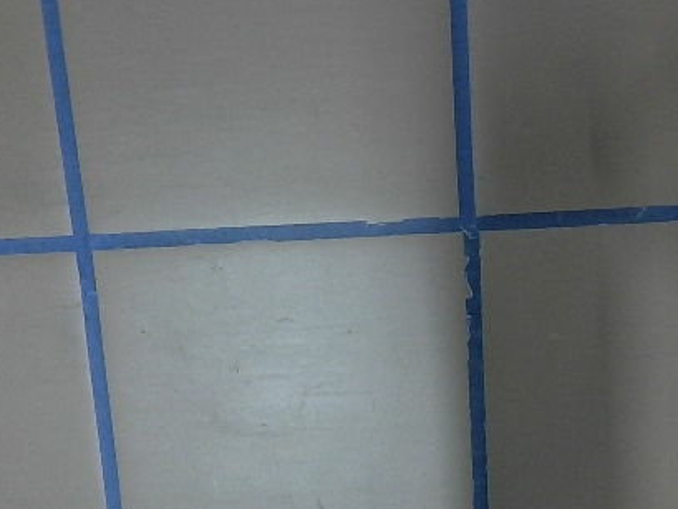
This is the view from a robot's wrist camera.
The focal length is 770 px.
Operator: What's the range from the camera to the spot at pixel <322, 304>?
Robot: approx. 482 millimeters
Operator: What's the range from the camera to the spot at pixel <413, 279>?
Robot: approx. 474 millimeters
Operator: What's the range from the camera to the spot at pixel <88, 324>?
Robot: approx. 498 millimeters
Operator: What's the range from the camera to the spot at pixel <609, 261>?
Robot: approx. 461 millimeters
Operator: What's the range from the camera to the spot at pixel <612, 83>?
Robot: approx. 445 millimeters
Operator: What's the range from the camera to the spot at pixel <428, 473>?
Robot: approx. 494 millimeters
